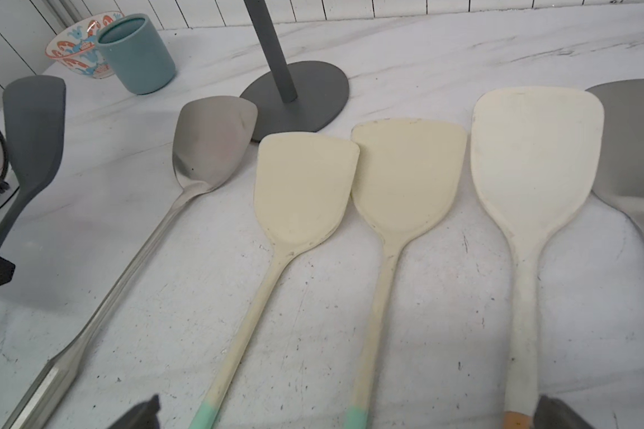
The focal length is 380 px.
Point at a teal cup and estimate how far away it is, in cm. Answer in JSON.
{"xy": [127, 42], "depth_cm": 46.6}
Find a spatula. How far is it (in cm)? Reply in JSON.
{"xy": [537, 128], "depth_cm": 28.8}
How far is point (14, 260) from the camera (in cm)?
38.0
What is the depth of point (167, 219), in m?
0.359
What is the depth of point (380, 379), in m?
0.240
